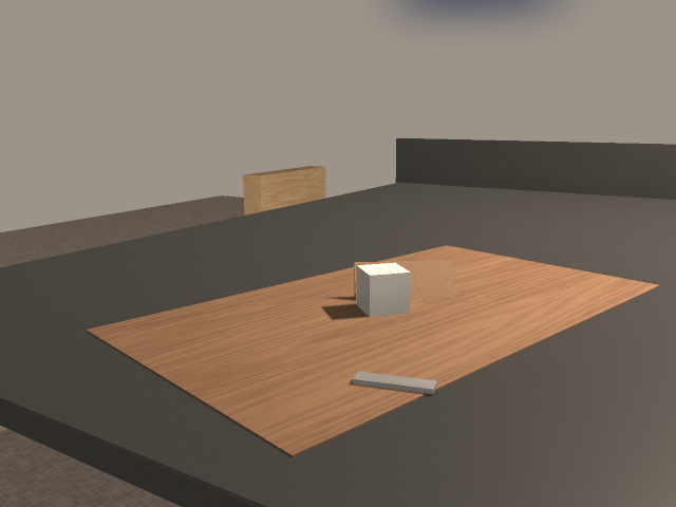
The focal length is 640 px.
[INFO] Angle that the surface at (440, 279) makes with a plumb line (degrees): 24
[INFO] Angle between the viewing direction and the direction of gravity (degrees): 77
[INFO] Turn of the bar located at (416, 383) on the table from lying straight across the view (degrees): 18
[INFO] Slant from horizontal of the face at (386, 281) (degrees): 90
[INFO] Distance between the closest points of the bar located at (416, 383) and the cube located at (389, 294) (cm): 17
